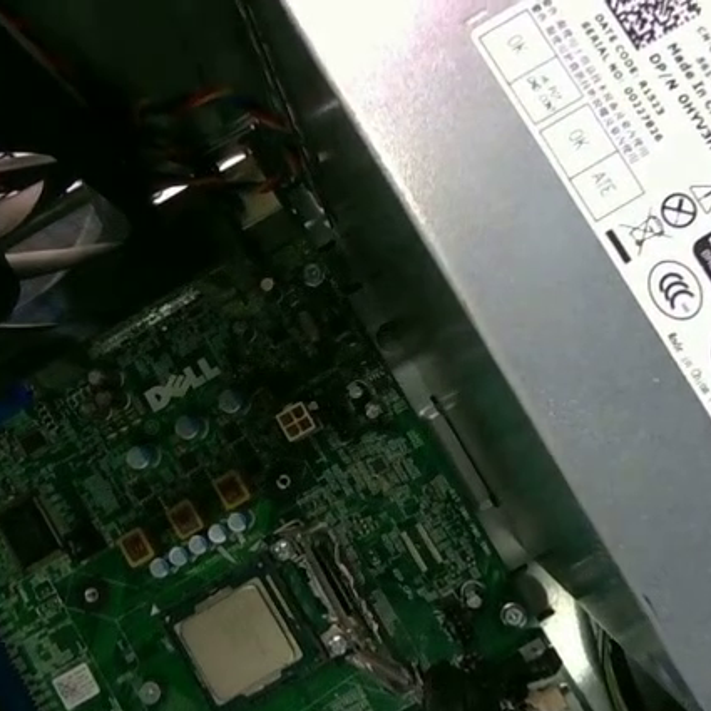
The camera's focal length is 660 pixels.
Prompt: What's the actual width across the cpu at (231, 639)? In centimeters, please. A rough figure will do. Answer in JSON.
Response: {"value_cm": 3}

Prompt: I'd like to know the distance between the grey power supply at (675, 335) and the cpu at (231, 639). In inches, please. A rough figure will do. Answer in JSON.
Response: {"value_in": 7}

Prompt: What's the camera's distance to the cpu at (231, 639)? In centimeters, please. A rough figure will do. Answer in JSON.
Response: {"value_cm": 22}

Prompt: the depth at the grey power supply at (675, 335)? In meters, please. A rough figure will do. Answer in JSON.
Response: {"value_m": 0.08}

